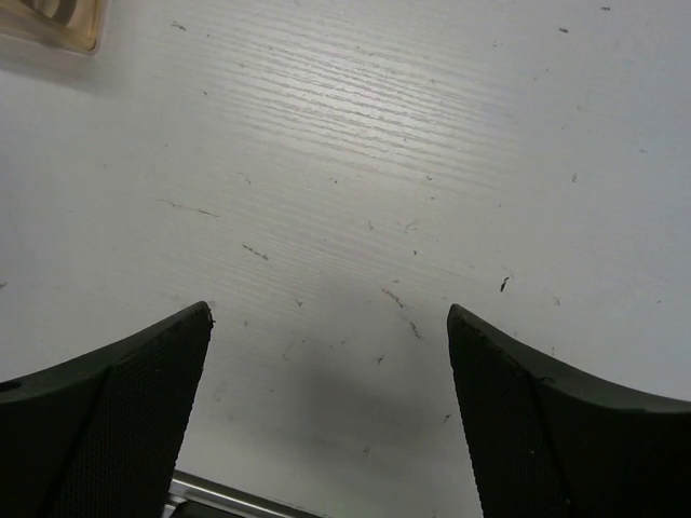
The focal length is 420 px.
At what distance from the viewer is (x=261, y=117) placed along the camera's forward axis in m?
0.23

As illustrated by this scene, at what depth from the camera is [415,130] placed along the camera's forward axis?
0.723 ft

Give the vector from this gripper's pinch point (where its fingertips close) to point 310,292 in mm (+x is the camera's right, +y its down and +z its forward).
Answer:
(-13, -1, 86)

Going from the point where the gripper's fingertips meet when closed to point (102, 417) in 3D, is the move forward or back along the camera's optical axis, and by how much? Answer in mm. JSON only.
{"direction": "back", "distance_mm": 67}

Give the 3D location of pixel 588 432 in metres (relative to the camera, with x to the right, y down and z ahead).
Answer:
(0.037, 0.025, 0.063)

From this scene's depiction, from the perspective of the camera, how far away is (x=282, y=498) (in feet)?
0.83

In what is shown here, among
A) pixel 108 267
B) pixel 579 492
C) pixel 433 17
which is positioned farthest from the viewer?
pixel 108 267

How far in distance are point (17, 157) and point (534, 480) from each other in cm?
29.0

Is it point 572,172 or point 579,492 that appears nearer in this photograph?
point 579,492

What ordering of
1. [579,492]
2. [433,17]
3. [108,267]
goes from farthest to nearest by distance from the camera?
[108,267]
[433,17]
[579,492]

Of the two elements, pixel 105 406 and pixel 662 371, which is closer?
pixel 105 406

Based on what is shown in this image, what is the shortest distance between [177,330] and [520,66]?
20.4 cm

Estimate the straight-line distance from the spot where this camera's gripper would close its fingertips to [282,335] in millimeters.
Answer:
98

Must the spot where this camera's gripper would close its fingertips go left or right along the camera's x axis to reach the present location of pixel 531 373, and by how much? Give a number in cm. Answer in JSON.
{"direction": "right", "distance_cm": 4.4}

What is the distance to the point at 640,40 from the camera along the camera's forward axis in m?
0.21

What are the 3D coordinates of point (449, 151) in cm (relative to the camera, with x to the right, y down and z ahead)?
(5.4, -6.0, 22.1)

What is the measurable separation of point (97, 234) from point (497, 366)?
9.03 inches

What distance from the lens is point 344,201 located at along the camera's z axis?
0.747ft

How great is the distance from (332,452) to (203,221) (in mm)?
153

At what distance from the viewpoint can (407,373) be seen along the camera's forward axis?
0.24m

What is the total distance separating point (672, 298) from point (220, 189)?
25.0cm

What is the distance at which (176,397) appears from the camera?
0.12 m

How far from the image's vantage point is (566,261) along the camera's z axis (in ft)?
0.73

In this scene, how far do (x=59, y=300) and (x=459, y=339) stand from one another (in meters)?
0.23

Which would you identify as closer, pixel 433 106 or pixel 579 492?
pixel 579 492

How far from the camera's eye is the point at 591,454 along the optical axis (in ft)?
0.20

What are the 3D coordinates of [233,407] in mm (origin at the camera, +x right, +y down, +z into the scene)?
(-66, 84, 248)
